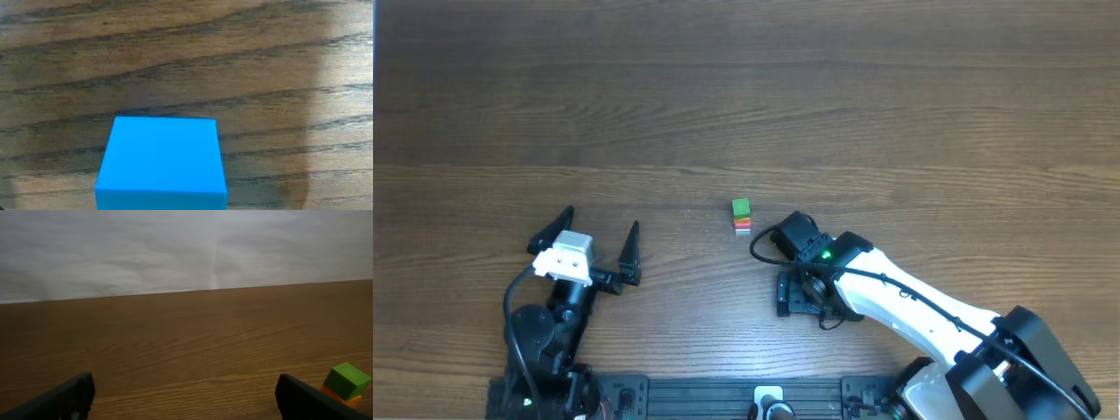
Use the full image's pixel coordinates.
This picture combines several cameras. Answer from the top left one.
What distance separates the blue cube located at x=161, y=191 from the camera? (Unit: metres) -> 0.062 metres.
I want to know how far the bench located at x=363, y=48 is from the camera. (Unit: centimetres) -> 7.7 centimetres.
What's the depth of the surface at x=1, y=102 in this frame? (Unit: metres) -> 0.080 metres.
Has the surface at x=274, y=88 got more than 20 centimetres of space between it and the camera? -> No.
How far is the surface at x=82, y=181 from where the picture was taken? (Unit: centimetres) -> 9.3 centimetres.
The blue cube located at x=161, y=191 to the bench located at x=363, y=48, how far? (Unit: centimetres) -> 5.4 centimetres.
